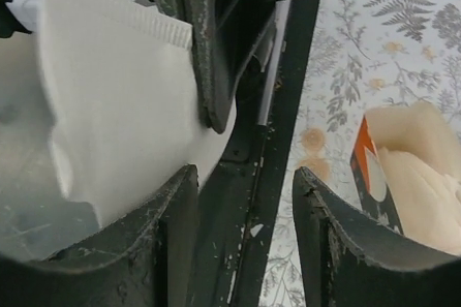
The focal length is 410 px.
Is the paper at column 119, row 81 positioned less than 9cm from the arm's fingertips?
yes
